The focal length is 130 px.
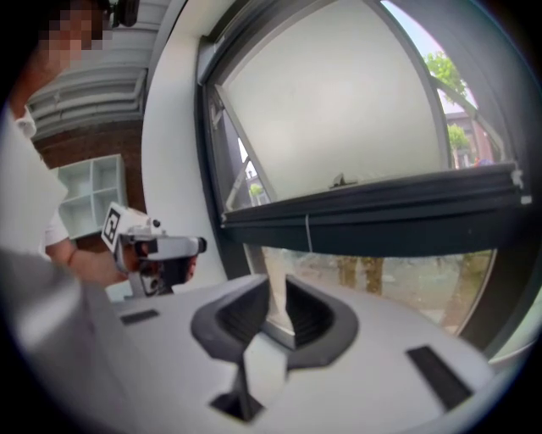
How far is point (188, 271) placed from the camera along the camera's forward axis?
0.179m

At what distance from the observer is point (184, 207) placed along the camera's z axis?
18.34 inches

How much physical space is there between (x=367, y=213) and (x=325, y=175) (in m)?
0.382

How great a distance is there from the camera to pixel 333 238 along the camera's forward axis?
0.223 meters

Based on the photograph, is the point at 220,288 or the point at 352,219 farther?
the point at 352,219

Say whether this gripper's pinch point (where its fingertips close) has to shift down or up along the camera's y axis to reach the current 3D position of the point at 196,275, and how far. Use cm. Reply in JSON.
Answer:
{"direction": "down", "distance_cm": 21.3}

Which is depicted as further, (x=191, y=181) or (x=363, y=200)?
(x=191, y=181)

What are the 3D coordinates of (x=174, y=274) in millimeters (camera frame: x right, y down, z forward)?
(-163, 101, 167)

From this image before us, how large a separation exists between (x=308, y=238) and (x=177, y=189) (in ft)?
1.732

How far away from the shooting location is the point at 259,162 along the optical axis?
67.5 centimetres

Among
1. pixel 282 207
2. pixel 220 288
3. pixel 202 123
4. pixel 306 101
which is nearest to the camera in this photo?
pixel 220 288

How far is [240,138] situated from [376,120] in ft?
1.966

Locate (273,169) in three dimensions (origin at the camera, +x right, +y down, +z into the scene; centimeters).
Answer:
(-0.5, -22.9, 65.9)

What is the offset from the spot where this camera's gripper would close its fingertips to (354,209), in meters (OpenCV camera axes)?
(0.136, -0.058, 0.079)

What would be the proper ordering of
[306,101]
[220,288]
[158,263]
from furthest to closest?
[306,101] → [158,263] → [220,288]

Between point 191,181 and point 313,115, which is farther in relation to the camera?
point 191,181

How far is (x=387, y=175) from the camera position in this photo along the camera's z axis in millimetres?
362

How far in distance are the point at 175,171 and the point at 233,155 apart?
0.296 m

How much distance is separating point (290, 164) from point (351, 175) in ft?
0.910

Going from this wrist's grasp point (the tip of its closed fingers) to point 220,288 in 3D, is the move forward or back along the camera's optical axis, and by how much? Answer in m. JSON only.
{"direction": "back", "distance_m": 0.035}

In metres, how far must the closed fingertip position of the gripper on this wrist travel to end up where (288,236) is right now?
0.196

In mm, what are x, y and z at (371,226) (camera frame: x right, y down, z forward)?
(153, 21, 172)

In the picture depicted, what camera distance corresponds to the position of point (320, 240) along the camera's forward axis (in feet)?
0.794

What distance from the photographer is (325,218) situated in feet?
0.720

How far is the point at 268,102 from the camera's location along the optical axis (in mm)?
465

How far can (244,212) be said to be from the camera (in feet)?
1.318

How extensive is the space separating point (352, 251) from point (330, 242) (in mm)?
44
